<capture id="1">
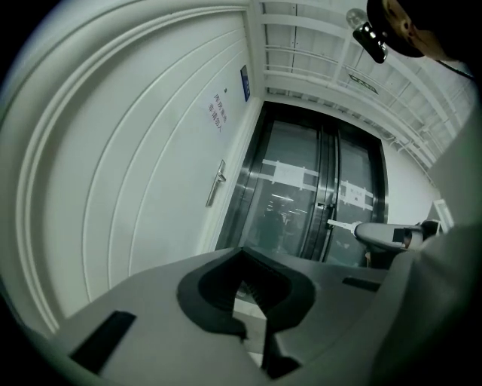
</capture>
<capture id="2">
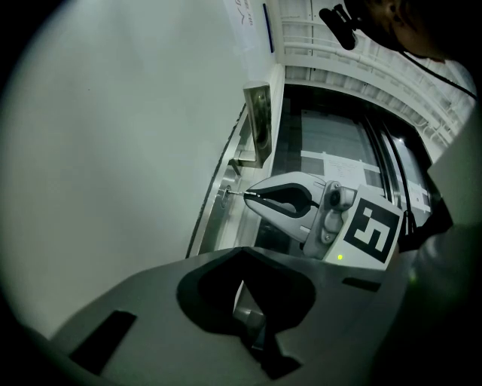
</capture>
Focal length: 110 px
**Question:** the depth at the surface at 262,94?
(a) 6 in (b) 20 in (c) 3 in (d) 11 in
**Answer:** c

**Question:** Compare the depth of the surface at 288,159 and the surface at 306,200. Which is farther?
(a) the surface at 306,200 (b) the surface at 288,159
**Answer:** b

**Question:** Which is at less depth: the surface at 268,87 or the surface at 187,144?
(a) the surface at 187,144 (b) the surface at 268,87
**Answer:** b

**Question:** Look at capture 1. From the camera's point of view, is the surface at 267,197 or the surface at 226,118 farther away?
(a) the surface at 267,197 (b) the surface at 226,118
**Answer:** a

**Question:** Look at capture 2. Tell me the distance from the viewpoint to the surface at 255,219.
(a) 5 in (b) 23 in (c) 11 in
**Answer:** c

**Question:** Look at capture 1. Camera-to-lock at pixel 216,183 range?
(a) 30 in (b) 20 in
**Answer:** a

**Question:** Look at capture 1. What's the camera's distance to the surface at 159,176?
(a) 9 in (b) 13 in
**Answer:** b

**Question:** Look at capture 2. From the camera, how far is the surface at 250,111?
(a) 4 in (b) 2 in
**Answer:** a

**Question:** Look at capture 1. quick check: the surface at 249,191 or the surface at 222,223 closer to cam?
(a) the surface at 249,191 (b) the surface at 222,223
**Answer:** b

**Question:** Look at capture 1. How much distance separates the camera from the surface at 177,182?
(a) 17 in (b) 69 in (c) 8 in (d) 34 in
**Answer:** a

